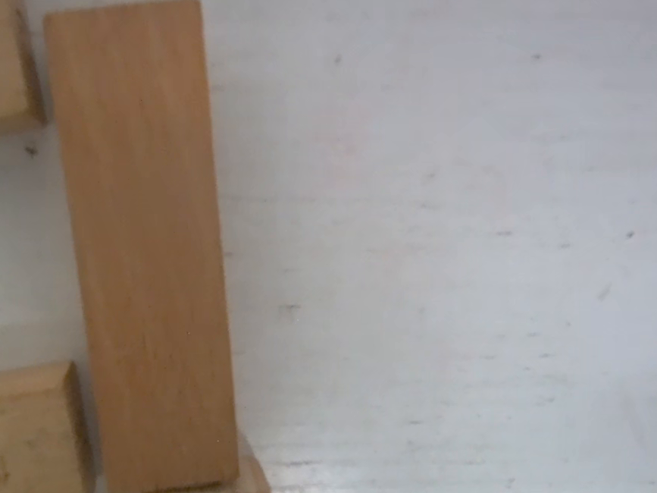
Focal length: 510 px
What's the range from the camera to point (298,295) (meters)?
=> Its depth is about 0.101 meters.
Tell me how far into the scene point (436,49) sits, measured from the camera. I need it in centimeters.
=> 10.6 centimeters.
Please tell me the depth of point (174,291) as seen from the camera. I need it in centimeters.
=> About 8.2 centimeters.
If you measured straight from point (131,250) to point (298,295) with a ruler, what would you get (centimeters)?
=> 3.5 centimeters
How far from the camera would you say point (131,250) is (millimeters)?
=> 79 millimeters or so.
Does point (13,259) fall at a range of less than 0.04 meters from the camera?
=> No.
